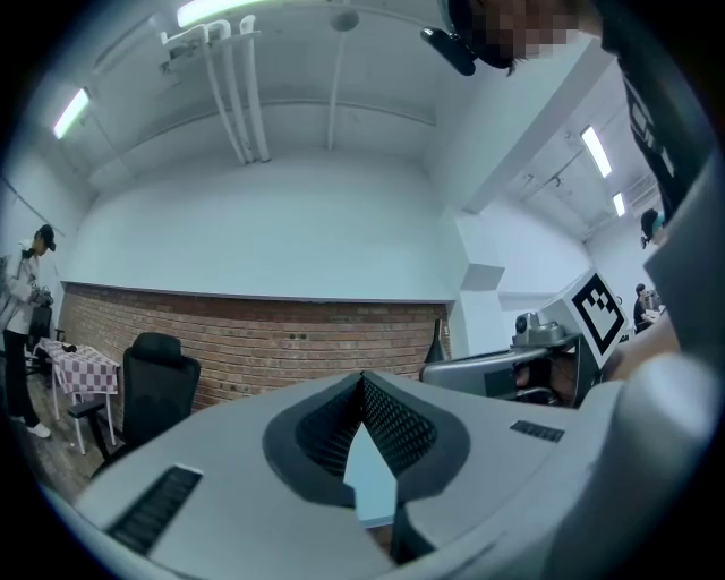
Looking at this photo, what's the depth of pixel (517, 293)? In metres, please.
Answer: Measured from the camera, pixel (517, 293) is 1.322 metres away.
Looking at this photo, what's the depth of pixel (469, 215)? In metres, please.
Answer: Measured from the camera, pixel (469, 215) is 1.199 metres away.
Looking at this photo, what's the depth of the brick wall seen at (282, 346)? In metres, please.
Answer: Measured from the camera, the brick wall seen at (282, 346) is 0.951 metres away.
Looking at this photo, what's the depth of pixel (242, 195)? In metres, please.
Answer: Measured from the camera, pixel (242, 195) is 1.100 metres away.
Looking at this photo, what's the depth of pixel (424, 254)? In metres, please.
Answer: Measured from the camera, pixel (424, 254) is 1.215 metres away.
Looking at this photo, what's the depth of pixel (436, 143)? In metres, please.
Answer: Measured from the camera, pixel (436, 143) is 1.393 metres away.
